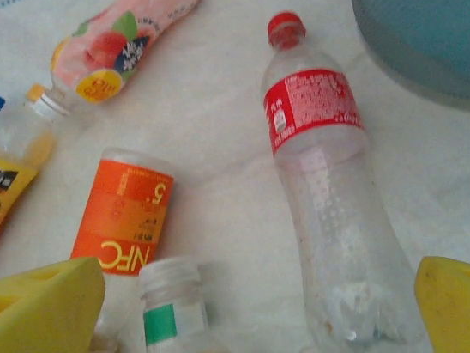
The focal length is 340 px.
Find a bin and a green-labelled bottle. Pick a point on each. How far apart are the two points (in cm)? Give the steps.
Bin: pixel (447, 18), depth ≈ 17.5 cm
Green-labelled bottle: pixel (177, 311), depth ≈ 20.8 cm
Gap in the image plane ≈ 22.6 cm
Depth gap = 20.8 − 17.5 = 3.3 cm
Total distance = √(gap in the image plane² + depth gap²) = √(22.6² + 3.3²) = 22.8 cm
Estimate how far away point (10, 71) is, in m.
0.45
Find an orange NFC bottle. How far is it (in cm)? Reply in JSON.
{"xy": [125, 216], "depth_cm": 23.5}
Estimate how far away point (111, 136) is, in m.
0.34
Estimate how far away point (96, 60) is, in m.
0.31
